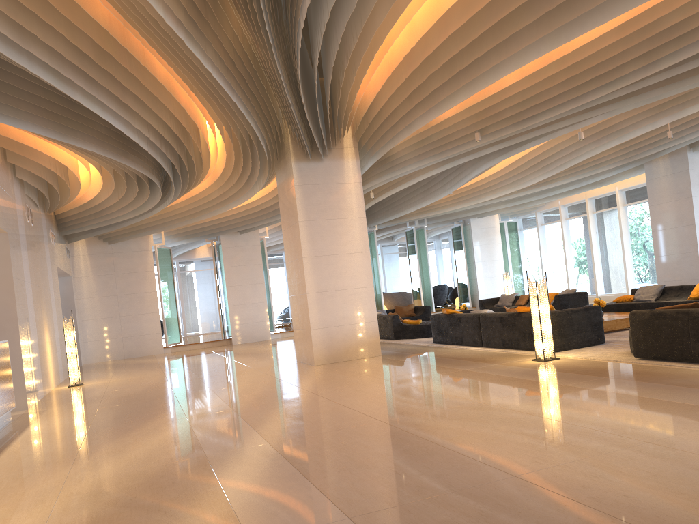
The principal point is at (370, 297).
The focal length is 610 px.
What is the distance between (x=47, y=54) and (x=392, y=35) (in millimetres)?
3651

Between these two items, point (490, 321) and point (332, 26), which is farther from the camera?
point (490, 321)

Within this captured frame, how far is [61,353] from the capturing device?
13.2 metres

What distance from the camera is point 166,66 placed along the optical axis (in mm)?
7088

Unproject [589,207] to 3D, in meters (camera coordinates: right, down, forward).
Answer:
(7.34, -2.99, 20.29)

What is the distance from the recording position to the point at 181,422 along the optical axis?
20.8 ft

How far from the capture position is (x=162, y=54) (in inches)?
260

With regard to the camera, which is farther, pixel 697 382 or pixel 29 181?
pixel 29 181

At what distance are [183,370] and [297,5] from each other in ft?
28.8

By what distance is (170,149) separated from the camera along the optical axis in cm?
966

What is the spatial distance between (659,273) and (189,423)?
12514mm

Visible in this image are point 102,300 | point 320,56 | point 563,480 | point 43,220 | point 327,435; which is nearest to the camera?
point 563,480

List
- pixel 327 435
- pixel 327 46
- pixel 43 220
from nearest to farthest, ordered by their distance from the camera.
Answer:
pixel 327 435 < pixel 327 46 < pixel 43 220

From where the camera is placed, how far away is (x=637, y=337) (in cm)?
695

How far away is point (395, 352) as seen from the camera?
11171 mm

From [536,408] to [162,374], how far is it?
887 cm

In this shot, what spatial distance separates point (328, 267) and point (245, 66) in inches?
164

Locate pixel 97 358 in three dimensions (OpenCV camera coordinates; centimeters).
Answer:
(-818, 185, 1817)

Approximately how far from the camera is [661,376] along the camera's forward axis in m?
5.92

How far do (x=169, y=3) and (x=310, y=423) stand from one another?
374 centimetres

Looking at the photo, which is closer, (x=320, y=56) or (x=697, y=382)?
(x=697, y=382)

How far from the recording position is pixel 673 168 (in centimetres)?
1411

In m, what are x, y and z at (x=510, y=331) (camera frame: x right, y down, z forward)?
(2.16, 0.53, 9.36)
